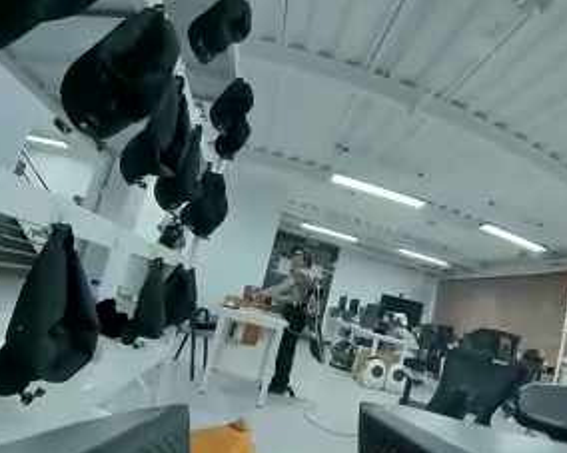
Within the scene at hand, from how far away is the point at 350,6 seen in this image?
1.86m

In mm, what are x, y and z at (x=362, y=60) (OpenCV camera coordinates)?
(642, -1369, 2320)

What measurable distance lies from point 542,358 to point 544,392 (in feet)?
17.66

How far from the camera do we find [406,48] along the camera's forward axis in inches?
81.35

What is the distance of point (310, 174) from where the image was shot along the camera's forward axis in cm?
440.9

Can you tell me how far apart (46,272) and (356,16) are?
2.37 meters

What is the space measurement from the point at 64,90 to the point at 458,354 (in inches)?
70.22

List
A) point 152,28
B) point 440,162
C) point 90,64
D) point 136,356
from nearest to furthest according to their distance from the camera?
point 90,64 → point 152,28 → point 136,356 → point 440,162

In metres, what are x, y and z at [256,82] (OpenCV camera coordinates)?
(-0.264, -1.444, 2.908)

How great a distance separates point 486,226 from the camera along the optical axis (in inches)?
145.85

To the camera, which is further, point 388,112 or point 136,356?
point 388,112

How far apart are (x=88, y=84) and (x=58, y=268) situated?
0.907ft

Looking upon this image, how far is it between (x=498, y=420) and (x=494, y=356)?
3212mm

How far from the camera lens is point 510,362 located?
1260mm

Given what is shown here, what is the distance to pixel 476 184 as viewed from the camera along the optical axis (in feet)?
11.43

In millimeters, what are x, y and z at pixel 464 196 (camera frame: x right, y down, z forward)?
(2520, -458, 3900)

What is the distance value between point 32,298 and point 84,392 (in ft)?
1.42

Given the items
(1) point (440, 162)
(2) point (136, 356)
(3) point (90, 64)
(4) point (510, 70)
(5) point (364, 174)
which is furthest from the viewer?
(5) point (364, 174)

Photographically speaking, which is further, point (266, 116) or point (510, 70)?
point (266, 116)

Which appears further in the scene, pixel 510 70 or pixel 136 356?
pixel 510 70

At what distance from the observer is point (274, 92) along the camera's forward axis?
118.40 inches

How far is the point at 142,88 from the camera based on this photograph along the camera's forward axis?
17.15 inches

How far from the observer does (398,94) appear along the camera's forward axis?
2.35 metres
